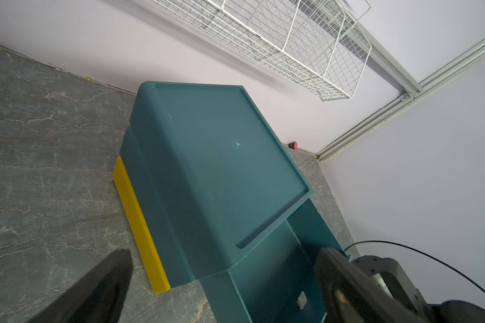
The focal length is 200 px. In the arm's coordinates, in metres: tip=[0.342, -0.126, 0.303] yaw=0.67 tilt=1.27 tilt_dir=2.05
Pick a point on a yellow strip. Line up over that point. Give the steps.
Yellow strip: at (138, 217)
Spot straight below the gripper: (114, 313)
Error right in the image ≈ -0.012 m, ignoring height (the point only appears right of the landing spot because of the viewpoint)
Error up in the image ≈ 0.101 m
Image right, in the arm's axes = (cos(yaw), sin(yaw)) = (cos(0.67), sin(0.67)) = (0.784, 0.621)
Image up, in the arm's axes = (-sin(yaw), cos(yaw)) = (-0.621, 0.784)
Move = error right × image right + error up × image up = -0.012 × (0.784, 0.621) + 0.101 × (-0.621, 0.784) = (-0.072, 0.072) m
Goal = tip + move = (0.342, -0.126) + (-0.072, 0.072) = (0.270, -0.054) m
Distance to move = √((-0.072)² + 0.072²) = 0.102 m
Lined up already (within 0.02 m)? 0.102 ≥ 0.02, so no
